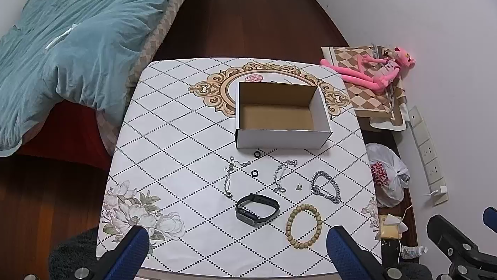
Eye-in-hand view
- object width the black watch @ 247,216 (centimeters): 7
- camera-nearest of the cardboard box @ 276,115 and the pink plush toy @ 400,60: cardboard box
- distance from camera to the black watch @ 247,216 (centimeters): 37
